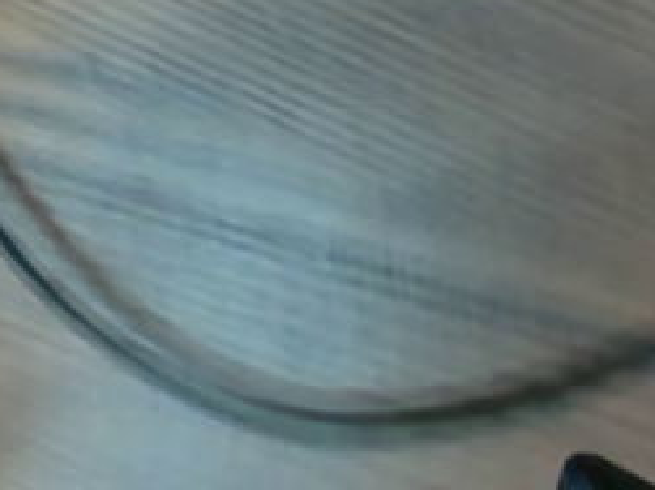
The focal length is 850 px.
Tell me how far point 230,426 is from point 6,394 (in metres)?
0.063

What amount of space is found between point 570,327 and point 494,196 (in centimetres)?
3.3

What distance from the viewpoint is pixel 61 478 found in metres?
0.237

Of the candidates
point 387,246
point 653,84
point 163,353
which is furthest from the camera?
point 163,353

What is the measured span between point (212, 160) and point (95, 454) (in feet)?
0.326

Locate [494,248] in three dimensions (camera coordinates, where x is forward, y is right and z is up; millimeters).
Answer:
(181, 32, 0)

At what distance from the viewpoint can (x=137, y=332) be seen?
20.6cm

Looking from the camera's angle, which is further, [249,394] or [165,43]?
[249,394]

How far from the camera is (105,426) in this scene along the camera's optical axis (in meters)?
0.224

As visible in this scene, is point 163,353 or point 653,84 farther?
point 163,353

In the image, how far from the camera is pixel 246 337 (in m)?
0.201

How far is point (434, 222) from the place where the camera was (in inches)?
7.07

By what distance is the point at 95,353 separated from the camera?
21.1 centimetres

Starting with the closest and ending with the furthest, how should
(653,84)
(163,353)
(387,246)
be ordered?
(653,84) → (387,246) → (163,353)

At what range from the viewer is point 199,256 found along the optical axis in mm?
192

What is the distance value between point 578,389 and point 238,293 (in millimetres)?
74

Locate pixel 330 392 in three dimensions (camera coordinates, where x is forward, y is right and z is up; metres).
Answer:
(0.206, -0.001, -0.034)

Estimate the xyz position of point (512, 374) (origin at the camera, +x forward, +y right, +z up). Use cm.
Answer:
(19.6, 3.8, -2.7)

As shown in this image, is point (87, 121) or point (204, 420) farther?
point (204, 420)

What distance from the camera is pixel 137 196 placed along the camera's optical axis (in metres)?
0.186

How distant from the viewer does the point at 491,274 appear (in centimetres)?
18.4

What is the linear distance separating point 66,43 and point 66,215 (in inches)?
1.67
